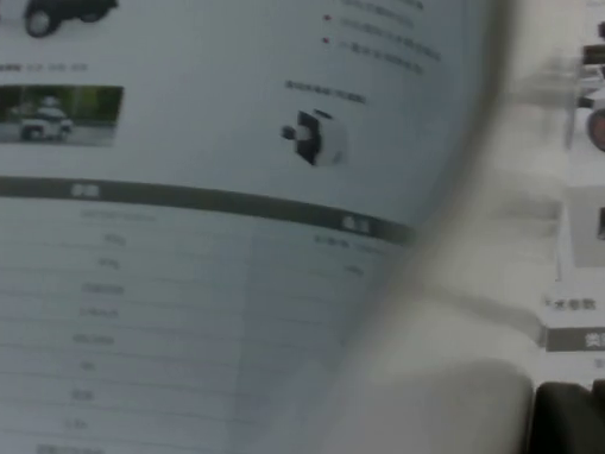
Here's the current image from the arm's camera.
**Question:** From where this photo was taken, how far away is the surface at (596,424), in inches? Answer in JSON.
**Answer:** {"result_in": 3.7}

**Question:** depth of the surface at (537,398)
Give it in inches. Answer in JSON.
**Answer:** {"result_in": 4.3}

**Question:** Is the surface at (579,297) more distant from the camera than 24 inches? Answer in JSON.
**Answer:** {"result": false}

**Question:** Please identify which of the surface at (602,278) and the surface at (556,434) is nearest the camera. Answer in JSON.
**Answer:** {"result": "surface at (556,434)"}

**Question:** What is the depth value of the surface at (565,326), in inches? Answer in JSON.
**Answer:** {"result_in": 9.8}

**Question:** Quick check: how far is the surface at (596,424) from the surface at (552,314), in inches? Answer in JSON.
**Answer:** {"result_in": 6.6}

